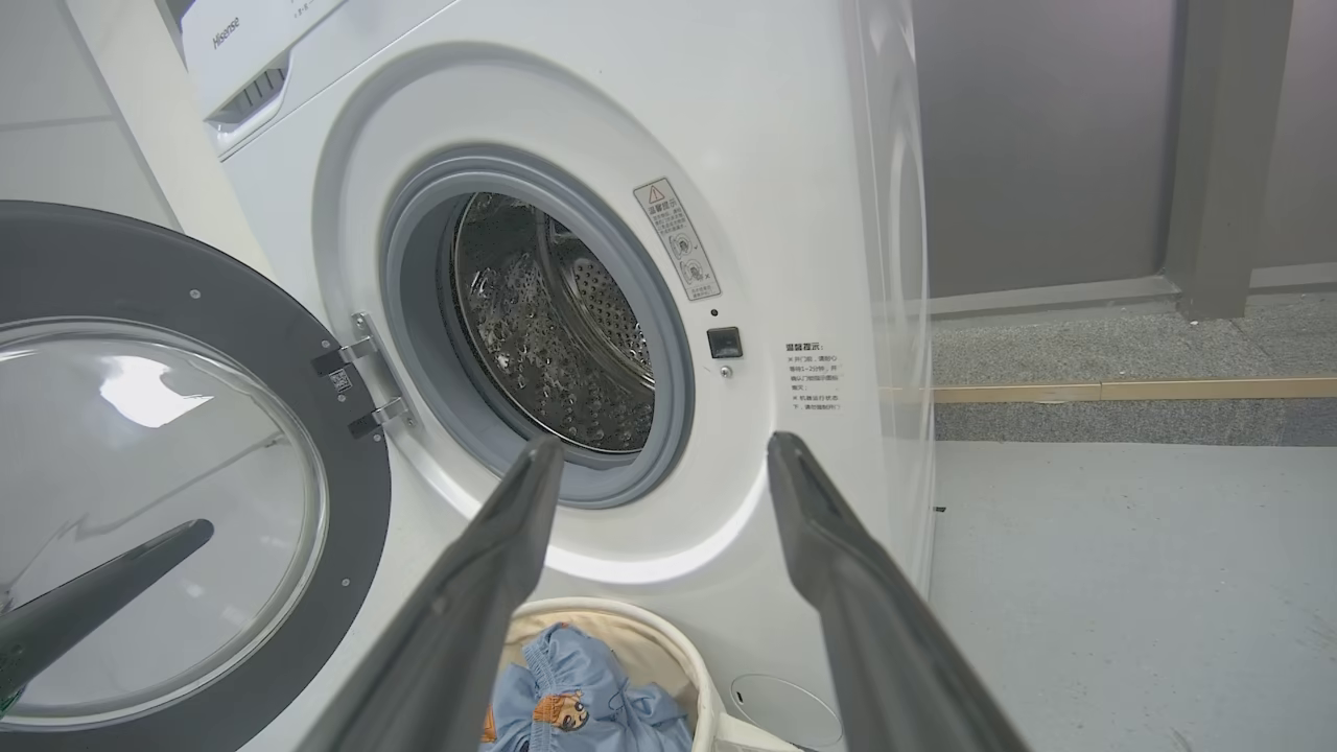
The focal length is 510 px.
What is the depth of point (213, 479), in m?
0.450
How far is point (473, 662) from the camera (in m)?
0.066
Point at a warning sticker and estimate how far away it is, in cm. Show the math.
Location: (656, 196)
Opposite edges: (649, 182), (710, 297)
Span in the image = sqrt((710 - 649)^2 + (297 - 182)^2) = 130 px
True span: about 8.5 cm
Depth = focal length * true span / span in the image = 510 * 8.5 / 130 = 33.3 cm
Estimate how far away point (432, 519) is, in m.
0.655
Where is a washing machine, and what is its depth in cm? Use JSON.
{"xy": [582, 194], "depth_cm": 36.1}
